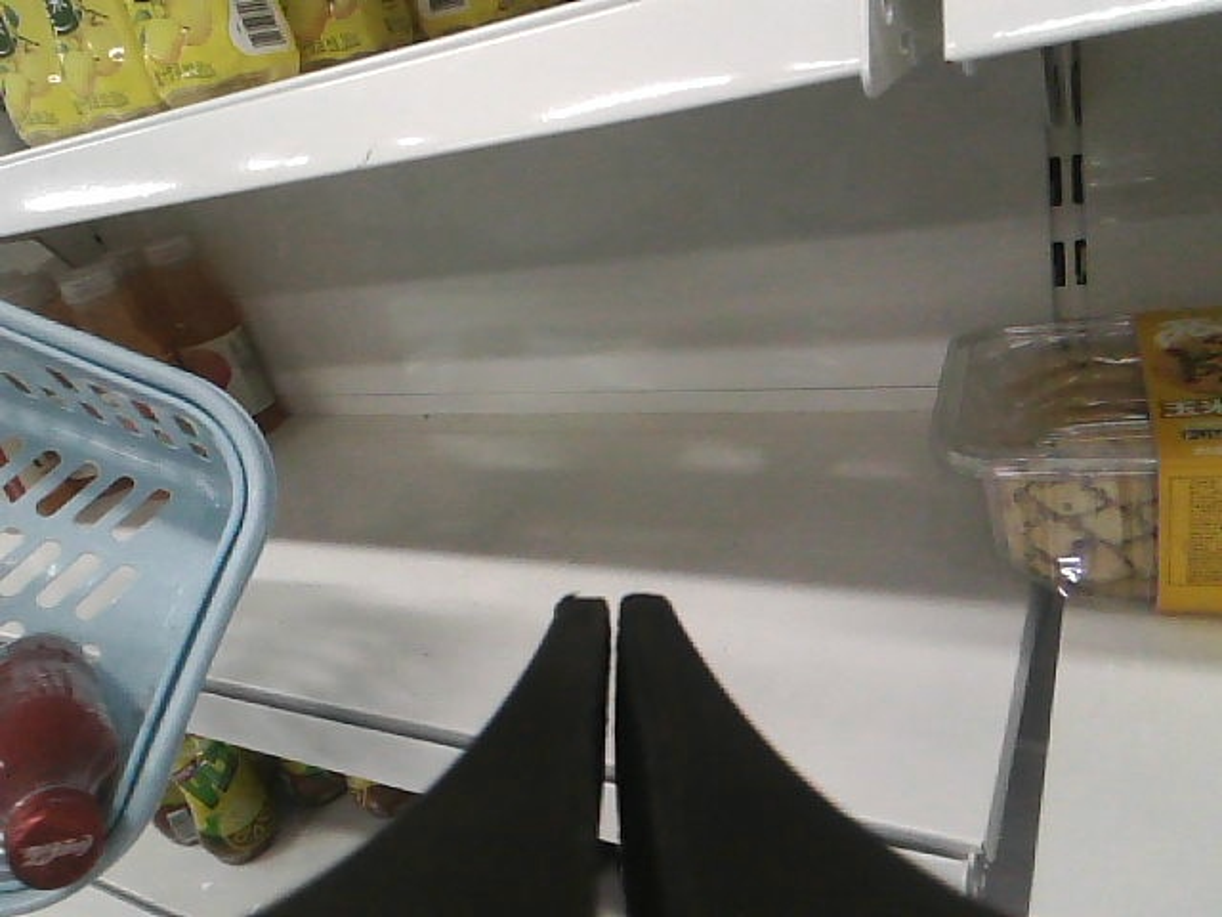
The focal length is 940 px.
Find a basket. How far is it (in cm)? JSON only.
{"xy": [138, 497], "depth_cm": 44.4}
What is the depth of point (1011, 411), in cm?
44.2
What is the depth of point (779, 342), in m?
0.678
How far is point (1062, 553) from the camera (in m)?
0.428
